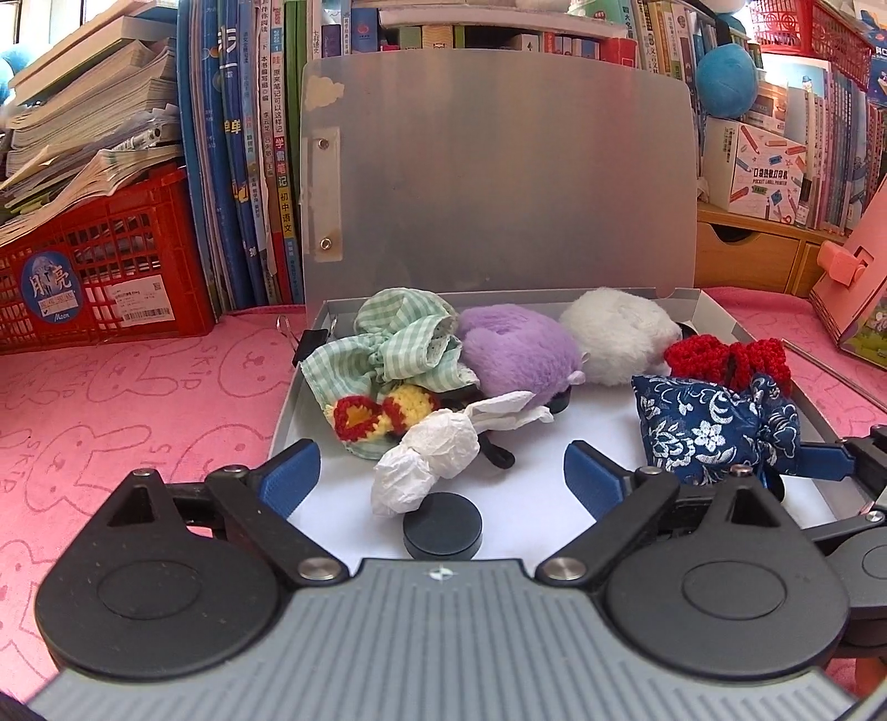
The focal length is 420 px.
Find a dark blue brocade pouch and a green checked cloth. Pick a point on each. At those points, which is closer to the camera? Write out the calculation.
Dark blue brocade pouch: pixel (697, 426), depth ≈ 17.7 cm
Green checked cloth: pixel (402, 341), depth ≈ 19.8 cm
Comparison: 17.7 < 19.8
Closer to the camera: dark blue brocade pouch
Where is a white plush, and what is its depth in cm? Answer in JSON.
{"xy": [620, 331], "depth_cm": 23.6}
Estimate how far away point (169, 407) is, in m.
0.231
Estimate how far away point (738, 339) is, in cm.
25.0
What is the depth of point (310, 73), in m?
0.248
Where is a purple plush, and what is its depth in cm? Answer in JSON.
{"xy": [515, 349], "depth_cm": 19.9}
